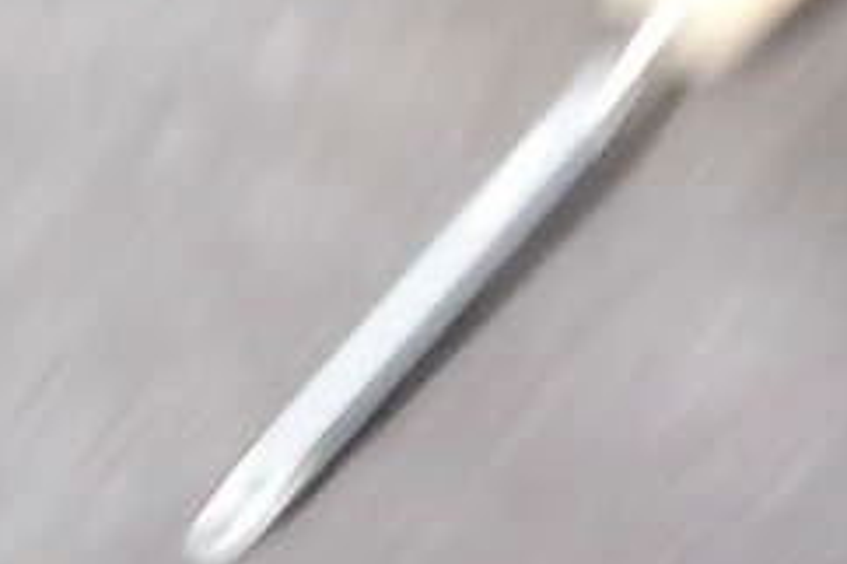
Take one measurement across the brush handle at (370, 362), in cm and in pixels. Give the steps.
Actual span ≈ 20.7 cm
Edges: (195, 560), (674, 21)
Apparent span = √((674 - 195)² + (560 - 21)²) = 721 px
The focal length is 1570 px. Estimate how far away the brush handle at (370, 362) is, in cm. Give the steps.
Distance = focal length · actual span / apparent span = 1570 · 20.7 / 721 = 45.1 cm
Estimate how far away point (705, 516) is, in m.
0.379
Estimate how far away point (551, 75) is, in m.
0.489
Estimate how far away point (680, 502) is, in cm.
38.3
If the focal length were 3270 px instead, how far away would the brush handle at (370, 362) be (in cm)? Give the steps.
Distance = focal length · actual span / apparent span = 3270 · 20.7 / 721 = 93.9 cm
